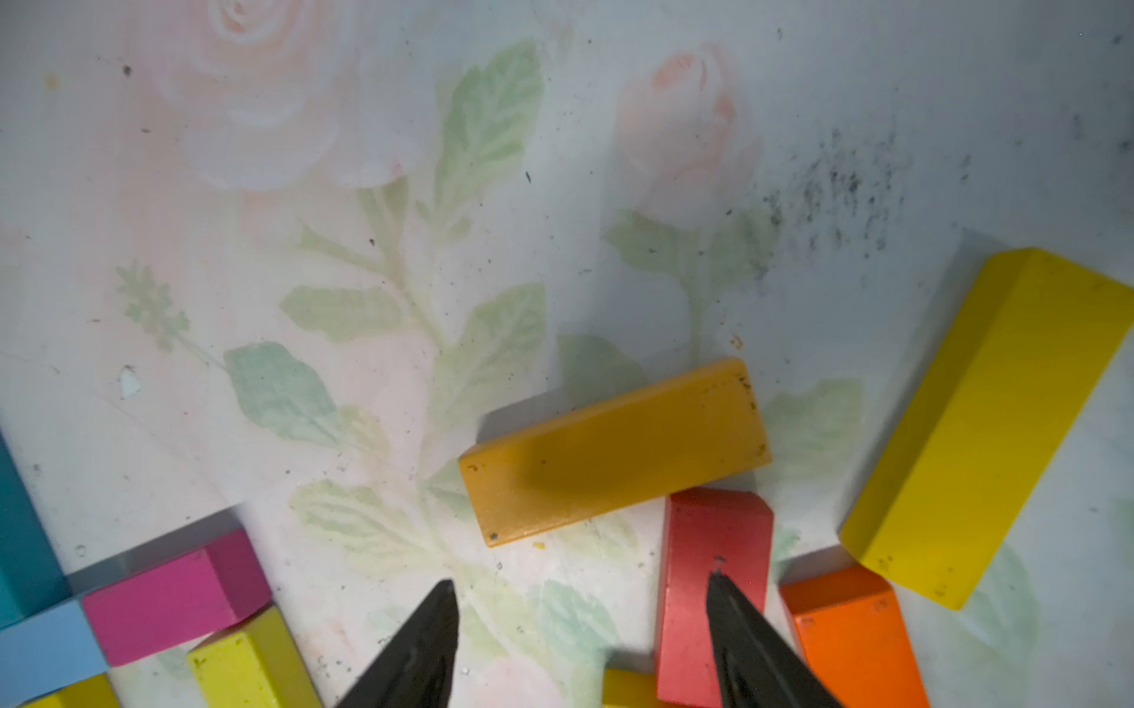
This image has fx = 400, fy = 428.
(1) Jaw opening for the yellow block at (671, 436)?
(1) 1.4 cm
(2) 3.0 cm
Solution: (2)
(2) In the real world, how long is the yellow block at (671, 436)?
(1) 8.9 cm
(2) 18.1 cm
Solution: (1)
